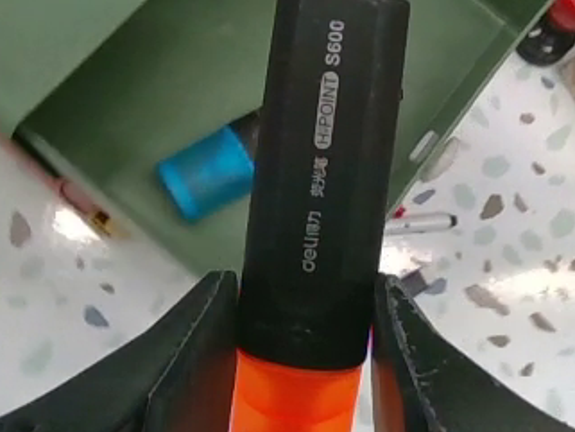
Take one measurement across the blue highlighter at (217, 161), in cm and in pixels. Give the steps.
Real size ≈ 2.7 cm
Edges: (204, 137), (238, 198)
Apparent size = √((238 - 204)² + (198 - 137)²) = 70 px
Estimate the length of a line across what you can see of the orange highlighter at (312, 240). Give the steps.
Real size ≈ 2.5 cm
Edges: (248, 233), (380, 249)
Apparent size = √((380 - 248)² + (249 - 233)²) = 133 px
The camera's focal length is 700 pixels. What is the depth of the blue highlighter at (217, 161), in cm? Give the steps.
Distance from the camera = focal length × real size / apparent size = 700 × 2.7 / 70 = 27.0 cm
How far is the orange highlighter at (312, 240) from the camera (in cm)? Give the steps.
Distance from the camera = focal length × real size / apparent size = 700 × 2.5 / 133 = 13.2 cm
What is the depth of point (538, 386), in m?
0.434
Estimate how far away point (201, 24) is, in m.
0.291
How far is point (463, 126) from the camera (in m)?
0.468
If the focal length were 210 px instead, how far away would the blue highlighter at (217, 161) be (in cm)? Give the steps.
Distance from the camera = focal length × real size / apparent size = 210 × 2.7 / 70 = 8.1 cm
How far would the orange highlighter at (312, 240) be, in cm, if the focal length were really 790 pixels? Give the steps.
Distance from the camera = focal length × real size / apparent size = 790 × 2.5 / 133 = 14.8 cm
